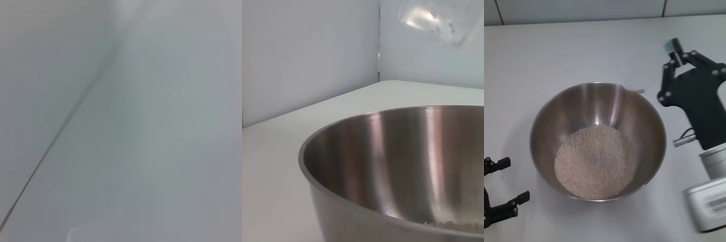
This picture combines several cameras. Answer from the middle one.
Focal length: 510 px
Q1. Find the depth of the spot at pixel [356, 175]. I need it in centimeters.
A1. About 37.8 cm.

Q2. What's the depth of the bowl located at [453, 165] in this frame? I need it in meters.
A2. About 0.405 m.

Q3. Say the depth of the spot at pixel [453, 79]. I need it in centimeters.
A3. About 93.1 cm.

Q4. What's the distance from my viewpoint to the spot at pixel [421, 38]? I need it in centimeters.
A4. About 94.2 cm.

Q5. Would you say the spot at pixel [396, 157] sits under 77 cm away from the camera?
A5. Yes.

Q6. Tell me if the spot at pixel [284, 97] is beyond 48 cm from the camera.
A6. Yes.

